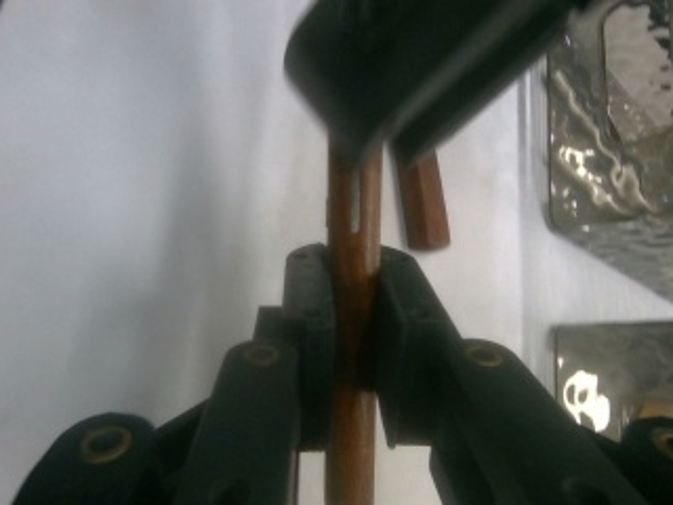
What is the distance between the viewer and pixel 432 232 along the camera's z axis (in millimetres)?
169

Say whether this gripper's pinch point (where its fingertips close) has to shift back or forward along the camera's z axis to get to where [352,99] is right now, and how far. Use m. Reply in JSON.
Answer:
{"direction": "back", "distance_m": 0.047}

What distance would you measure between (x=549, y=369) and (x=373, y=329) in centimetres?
18.0

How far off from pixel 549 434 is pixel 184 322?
0.09 m

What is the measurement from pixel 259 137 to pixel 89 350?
0.07 m

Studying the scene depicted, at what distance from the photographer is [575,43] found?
261 millimetres

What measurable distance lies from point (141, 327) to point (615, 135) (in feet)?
0.77

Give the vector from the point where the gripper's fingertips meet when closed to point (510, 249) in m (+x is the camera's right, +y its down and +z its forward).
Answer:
(0.080, -0.008, 0.109)

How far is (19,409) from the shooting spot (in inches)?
3.45

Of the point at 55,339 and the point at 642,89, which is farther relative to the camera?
the point at 642,89

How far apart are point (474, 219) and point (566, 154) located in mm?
83

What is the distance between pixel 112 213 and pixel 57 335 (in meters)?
0.03

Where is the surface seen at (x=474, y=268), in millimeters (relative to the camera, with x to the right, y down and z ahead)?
(59, 7, 200)

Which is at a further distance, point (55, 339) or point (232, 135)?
point (232, 135)

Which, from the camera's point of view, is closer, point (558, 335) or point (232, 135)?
point (232, 135)

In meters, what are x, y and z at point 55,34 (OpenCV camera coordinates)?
(-0.066, -0.051, 0.103)

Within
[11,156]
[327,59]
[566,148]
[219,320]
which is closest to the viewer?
[327,59]

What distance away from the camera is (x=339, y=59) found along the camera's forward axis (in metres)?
0.07

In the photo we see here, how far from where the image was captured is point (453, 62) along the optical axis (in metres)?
0.06

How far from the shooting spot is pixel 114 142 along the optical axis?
0.354 feet

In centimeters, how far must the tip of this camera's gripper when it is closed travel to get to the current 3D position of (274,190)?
4.1

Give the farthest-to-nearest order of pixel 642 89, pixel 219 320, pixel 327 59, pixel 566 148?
pixel 566 148
pixel 642 89
pixel 219 320
pixel 327 59

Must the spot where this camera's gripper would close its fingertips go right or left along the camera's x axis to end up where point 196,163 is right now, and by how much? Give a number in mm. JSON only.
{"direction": "left", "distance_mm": 39}

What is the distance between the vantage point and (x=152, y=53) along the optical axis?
11.8 cm

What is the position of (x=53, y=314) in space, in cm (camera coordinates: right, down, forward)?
(-6.1, 1.3, 9.4)

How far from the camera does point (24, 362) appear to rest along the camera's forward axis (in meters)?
0.09

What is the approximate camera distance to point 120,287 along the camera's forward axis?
0.10m
